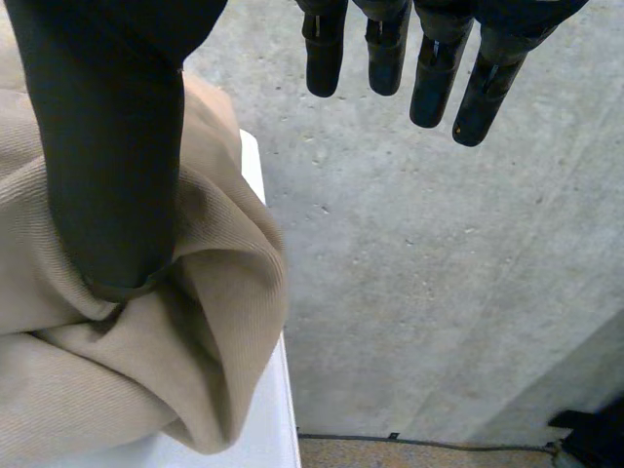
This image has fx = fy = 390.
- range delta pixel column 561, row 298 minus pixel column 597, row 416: -0.246 meters.
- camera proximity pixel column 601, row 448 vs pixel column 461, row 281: Pixel column 461, row 281.
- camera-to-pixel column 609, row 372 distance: 0.963 meters.
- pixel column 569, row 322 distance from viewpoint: 0.846 meters.
